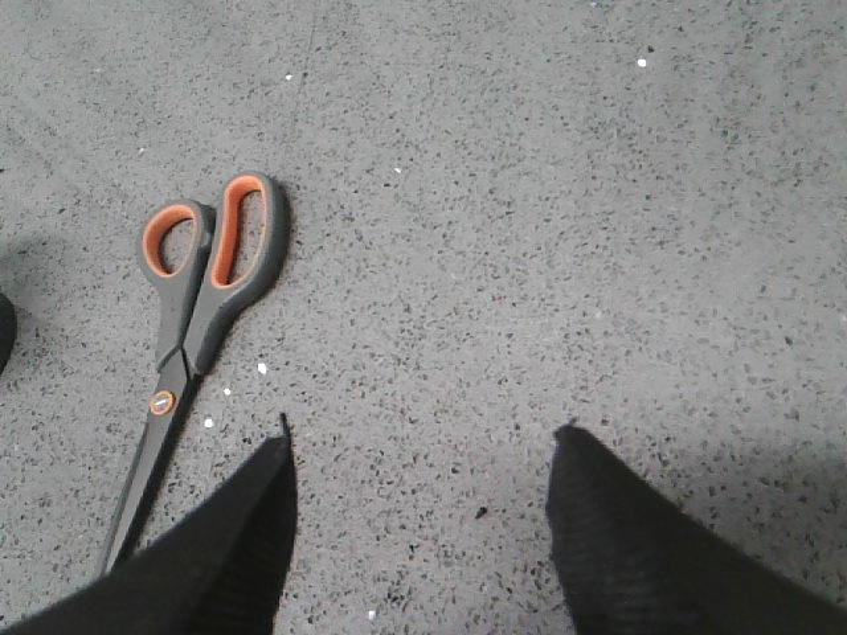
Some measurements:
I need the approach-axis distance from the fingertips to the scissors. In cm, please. 18.1 cm
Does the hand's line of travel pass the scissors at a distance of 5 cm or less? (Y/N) N
